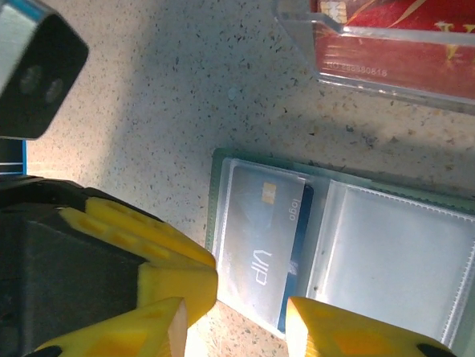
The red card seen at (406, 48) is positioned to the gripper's right.
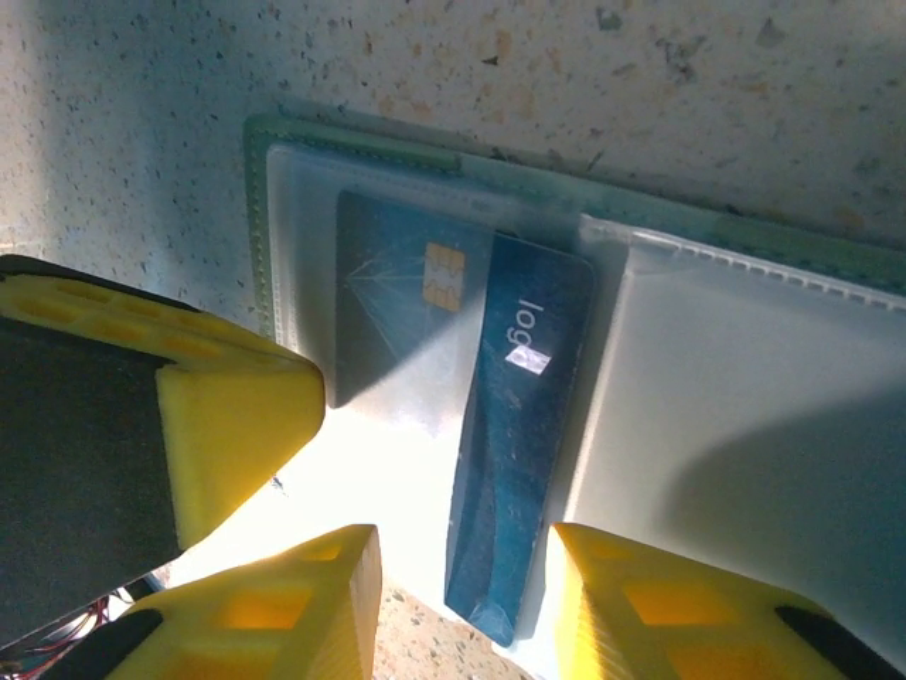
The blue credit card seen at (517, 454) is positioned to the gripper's right.
